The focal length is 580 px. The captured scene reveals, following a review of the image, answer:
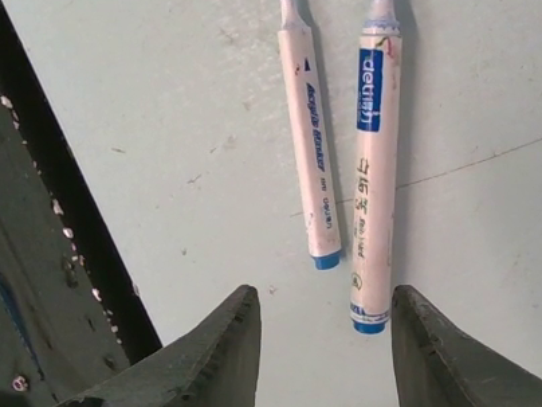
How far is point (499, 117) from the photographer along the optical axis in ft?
0.64

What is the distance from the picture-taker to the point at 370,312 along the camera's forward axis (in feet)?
0.72

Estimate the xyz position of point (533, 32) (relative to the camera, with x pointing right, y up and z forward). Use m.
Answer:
(0.086, 0.056, 0.184)

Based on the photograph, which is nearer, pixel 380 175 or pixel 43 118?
pixel 380 175

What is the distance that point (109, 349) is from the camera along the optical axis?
30.2cm

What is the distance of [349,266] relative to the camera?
0.23 metres

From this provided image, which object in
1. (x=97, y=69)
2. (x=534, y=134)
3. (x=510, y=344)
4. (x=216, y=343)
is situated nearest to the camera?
(x=216, y=343)

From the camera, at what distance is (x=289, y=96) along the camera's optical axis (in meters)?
0.21

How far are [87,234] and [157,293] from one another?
4.5 cm

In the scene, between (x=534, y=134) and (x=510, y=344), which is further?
(x=510, y=344)

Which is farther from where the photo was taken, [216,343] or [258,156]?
[258,156]

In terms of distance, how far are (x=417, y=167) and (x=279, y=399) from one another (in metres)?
0.13

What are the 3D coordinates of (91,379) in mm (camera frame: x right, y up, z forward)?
(-94, -94, 313)

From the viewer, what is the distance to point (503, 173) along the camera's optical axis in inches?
7.87

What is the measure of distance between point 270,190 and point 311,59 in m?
0.06

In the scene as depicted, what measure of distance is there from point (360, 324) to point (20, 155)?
182 mm

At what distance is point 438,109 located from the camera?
0.668 feet

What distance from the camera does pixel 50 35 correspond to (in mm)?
266

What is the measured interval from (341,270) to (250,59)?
0.09m

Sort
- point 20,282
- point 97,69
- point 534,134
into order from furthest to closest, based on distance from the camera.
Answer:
point 20,282, point 97,69, point 534,134

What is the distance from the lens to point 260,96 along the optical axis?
9.11 inches

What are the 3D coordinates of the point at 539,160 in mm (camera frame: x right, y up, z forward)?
(93, 15, 193)

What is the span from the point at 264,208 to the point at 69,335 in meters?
0.14
